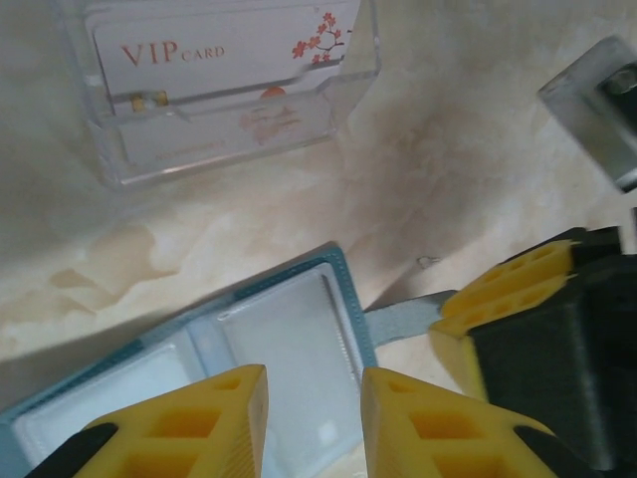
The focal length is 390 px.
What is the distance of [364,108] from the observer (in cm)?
19.9

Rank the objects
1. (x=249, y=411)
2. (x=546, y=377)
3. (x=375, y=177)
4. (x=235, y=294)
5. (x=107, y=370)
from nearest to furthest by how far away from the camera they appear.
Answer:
(x=249, y=411) → (x=546, y=377) → (x=107, y=370) → (x=235, y=294) → (x=375, y=177)

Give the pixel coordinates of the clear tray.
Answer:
[358,95]

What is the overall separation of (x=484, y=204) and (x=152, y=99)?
0.655ft

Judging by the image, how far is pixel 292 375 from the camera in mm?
181

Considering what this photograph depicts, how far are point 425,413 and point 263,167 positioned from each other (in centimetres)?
13.3

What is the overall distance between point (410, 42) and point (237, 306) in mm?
165

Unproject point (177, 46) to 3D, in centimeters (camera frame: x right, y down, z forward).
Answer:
(-4.1, -6.0, 11.8)

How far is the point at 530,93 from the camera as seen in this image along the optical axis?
0.842 feet

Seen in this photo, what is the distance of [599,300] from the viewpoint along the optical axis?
0.373 ft

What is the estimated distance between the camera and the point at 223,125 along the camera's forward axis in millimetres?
153

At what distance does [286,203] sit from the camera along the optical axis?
185 millimetres

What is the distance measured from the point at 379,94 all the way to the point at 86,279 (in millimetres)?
162

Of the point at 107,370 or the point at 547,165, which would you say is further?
the point at 547,165

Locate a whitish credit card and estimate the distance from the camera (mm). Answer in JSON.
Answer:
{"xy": [224, 50], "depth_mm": 127}

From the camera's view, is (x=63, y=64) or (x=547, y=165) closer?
(x=63, y=64)

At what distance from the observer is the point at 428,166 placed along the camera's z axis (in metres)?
0.22

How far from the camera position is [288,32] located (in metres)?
0.13

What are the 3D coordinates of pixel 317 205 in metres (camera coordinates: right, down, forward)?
(0.002, -0.018, 0.192)
